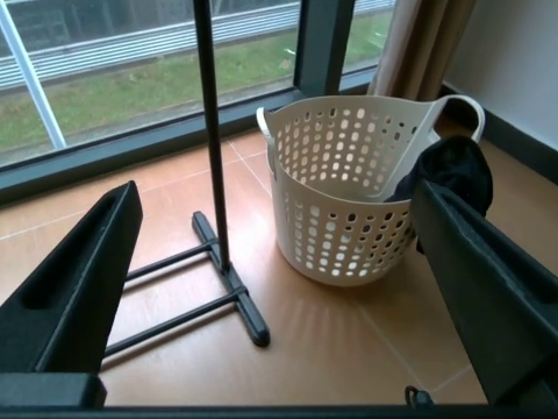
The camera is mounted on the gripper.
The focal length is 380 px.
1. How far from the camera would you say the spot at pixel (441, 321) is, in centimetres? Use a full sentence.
The spot at pixel (441, 321) sits 83.7 cm from the camera.
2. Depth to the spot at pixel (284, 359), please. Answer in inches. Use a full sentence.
The spot at pixel (284, 359) lies at roughly 29.4 in from the camera.
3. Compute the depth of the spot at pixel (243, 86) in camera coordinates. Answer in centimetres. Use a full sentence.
Relative to the camera, the spot at pixel (243, 86) sits at a depth of 120.7 cm.
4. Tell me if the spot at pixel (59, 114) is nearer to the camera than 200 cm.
yes
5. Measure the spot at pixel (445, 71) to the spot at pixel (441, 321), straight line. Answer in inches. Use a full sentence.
The 3D distance between the spot at pixel (445, 71) and the spot at pixel (441, 321) comes to 30.3 in.
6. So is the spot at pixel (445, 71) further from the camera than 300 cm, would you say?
no
